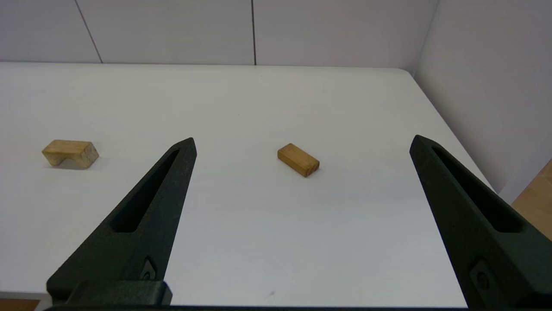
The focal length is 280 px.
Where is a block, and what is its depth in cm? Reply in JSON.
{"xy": [294, 157], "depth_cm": 40.2}
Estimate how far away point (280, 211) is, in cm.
35.6
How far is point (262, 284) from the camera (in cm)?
28.8
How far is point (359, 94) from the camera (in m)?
0.575
